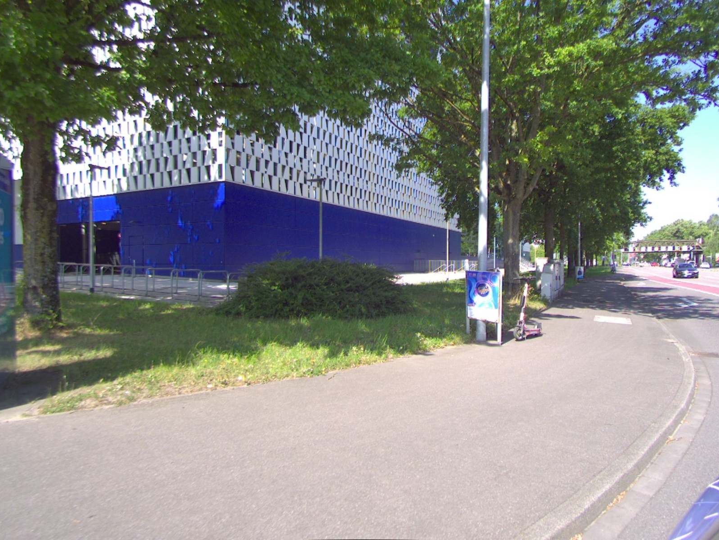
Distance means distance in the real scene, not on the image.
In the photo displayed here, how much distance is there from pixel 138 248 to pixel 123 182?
379 cm

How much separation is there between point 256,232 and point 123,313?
13.5 metres

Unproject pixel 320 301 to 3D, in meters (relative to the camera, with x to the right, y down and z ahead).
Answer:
(-0.92, 0.71, 10.55)

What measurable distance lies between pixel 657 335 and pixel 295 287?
26.3 ft

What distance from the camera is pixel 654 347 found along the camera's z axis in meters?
7.88

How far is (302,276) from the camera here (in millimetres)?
11069

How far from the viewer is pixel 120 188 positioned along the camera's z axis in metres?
25.7

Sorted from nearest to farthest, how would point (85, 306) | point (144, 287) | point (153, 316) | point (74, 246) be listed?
point (153, 316)
point (85, 306)
point (144, 287)
point (74, 246)

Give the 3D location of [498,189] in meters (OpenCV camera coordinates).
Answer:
(4.58, -2.53, 14.58)

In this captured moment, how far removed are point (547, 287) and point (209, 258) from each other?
51.3 ft

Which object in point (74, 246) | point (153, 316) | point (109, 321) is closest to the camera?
point (109, 321)

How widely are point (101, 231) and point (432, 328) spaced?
39.9 metres

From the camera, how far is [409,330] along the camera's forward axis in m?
8.16

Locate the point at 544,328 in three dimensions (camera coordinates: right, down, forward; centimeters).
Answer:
(409, 124, 984)

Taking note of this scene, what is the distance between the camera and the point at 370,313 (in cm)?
1053

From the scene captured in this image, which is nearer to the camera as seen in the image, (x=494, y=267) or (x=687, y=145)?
(x=494, y=267)

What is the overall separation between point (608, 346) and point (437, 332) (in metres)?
3.01

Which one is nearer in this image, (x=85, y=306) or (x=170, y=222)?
(x=85, y=306)

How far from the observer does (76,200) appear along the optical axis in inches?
1100

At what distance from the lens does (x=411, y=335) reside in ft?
25.9

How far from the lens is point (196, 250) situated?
22794 millimetres

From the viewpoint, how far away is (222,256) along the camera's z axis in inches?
865

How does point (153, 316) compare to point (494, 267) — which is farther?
point (153, 316)
